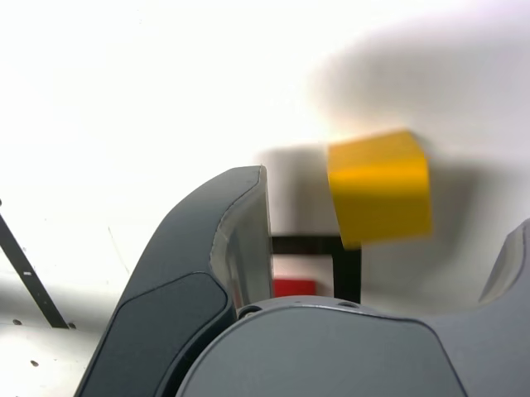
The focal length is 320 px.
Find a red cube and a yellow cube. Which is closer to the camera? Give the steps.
Red cube: at (294, 286), depth ≈ 22.8 cm
Yellow cube: at (379, 187), depth ≈ 13.8 cm
Comparison: 13.8 < 22.8
Closer to the camera: yellow cube
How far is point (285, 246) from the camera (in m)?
0.213
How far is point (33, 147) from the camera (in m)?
0.212
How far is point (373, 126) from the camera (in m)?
0.166
